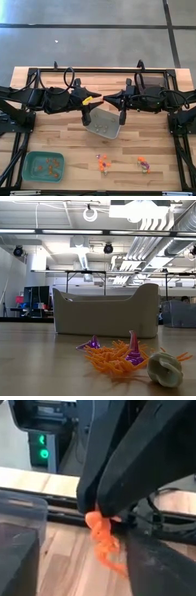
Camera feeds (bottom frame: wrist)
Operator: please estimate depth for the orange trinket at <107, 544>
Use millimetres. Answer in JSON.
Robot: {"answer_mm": 114}
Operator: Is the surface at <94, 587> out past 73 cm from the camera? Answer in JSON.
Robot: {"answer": false}
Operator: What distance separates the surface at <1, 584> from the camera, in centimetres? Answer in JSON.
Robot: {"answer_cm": 6.5}
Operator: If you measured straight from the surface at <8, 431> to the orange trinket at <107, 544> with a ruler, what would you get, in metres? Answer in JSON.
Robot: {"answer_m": 3.093}
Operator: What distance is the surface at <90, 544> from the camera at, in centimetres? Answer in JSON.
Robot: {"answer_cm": 64.9}
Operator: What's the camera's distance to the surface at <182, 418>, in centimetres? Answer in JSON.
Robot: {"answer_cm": 13.6}
